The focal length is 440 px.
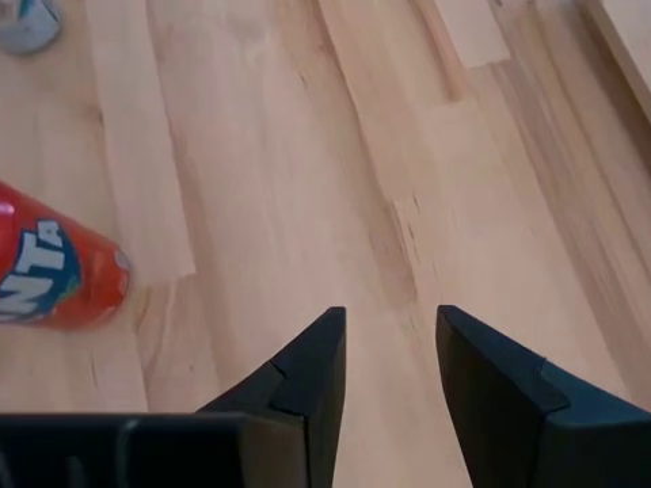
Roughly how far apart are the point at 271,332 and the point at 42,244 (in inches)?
5.39

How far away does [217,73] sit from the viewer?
13.73 inches

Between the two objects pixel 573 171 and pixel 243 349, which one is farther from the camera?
pixel 573 171

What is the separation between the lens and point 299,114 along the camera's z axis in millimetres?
336

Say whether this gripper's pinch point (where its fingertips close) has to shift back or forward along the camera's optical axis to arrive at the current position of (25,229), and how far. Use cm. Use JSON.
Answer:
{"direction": "forward", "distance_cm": 9.8}

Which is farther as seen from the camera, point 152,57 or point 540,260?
point 152,57

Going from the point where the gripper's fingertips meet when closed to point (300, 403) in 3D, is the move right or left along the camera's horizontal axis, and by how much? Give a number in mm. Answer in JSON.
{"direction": "left", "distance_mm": 22}

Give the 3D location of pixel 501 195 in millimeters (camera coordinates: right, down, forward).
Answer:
(127, -35, 311)

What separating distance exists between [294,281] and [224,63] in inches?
7.27

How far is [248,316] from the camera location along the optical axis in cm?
29.5

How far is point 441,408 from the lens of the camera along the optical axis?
0.273m

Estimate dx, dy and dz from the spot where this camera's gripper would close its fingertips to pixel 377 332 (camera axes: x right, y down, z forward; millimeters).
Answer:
(16, 39, 180)

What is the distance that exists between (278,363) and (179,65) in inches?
13.28

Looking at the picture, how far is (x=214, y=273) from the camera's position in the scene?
0.304 metres

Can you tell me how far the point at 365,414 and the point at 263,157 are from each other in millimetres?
191

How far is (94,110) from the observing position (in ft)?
1.127

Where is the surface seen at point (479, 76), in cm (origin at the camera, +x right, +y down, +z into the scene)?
(12.2, -13.2, 34.0)

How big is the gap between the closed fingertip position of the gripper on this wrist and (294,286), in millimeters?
195

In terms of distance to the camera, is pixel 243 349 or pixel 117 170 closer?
pixel 243 349

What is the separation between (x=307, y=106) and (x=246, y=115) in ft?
0.153

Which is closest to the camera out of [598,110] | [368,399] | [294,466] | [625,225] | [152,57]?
[294,466]

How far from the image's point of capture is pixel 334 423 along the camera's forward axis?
0.084 metres

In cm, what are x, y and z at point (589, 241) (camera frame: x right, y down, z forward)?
(18.7, -0.1, 29.9)

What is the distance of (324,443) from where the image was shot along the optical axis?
7.5 cm

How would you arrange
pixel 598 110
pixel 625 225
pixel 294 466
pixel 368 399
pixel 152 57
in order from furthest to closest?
pixel 152 57
pixel 598 110
pixel 625 225
pixel 368 399
pixel 294 466

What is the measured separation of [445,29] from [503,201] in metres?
0.154

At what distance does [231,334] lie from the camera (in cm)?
29.2
